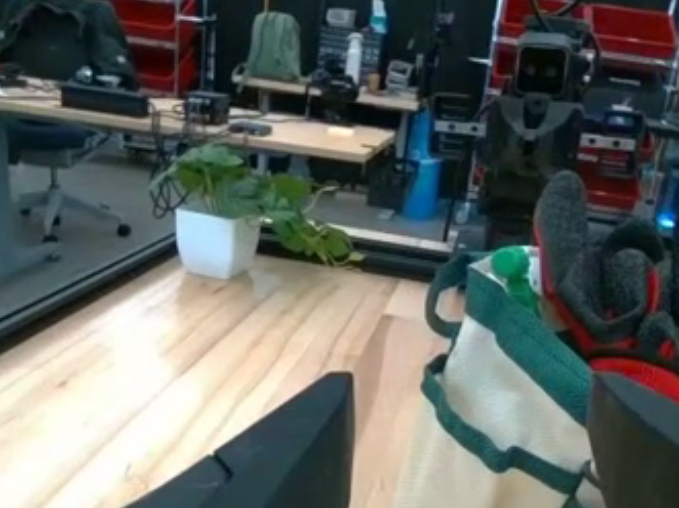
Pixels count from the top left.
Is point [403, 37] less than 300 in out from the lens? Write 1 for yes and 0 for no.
1
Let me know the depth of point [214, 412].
18.1 in
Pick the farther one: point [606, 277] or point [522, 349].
Point [606, 277]
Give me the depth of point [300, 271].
30.2 in
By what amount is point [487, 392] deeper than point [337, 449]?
6.5 in
